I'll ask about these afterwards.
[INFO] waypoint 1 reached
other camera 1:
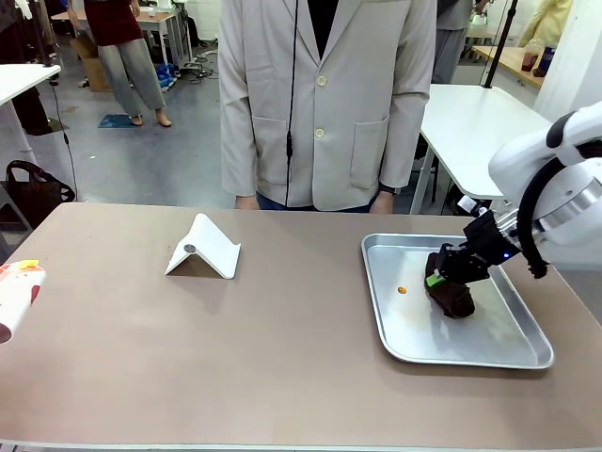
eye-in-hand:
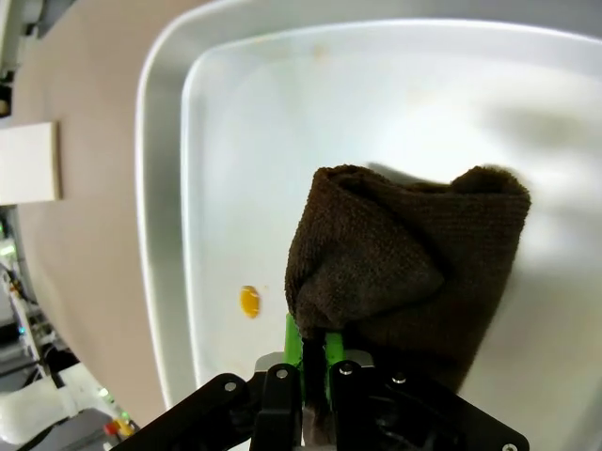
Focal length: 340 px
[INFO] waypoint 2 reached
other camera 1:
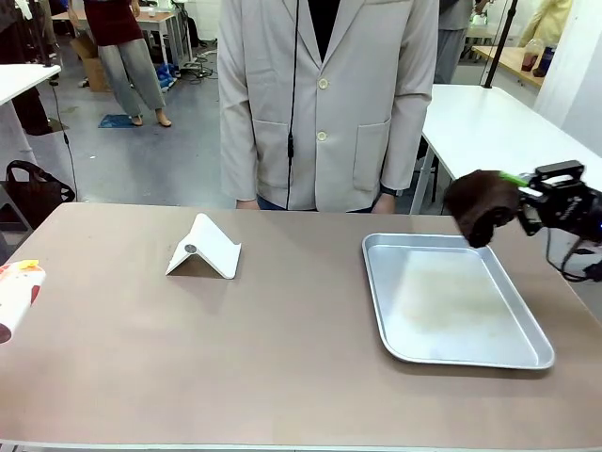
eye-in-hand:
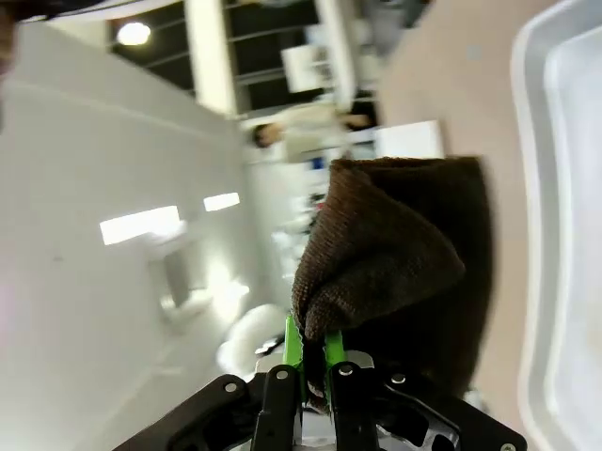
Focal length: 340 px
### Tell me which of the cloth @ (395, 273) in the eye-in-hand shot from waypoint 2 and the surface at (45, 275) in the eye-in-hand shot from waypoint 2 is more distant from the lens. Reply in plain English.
The surface at (45, 275) in the eye-in-hand shot from waypoint 2, by depth.

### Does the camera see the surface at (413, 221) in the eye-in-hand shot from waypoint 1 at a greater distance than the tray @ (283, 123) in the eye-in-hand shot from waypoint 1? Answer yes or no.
no

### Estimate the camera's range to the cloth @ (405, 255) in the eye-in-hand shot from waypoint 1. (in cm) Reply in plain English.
The cloth @ (405, 255) in the eye-in-hand shot from waypoint 1 sits about 10.8cm away.

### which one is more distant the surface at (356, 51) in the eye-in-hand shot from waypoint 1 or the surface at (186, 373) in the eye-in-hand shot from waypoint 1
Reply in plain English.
The surface at (186, 373) in the eye-in-hand shot from waypoint 1 is farther.

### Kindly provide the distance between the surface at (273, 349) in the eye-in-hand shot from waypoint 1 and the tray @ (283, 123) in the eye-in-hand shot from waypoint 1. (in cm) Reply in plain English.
I get 12.6cm.

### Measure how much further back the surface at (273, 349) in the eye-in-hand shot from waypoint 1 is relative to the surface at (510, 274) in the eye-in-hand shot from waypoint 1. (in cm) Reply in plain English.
Roughly 8.2cm.

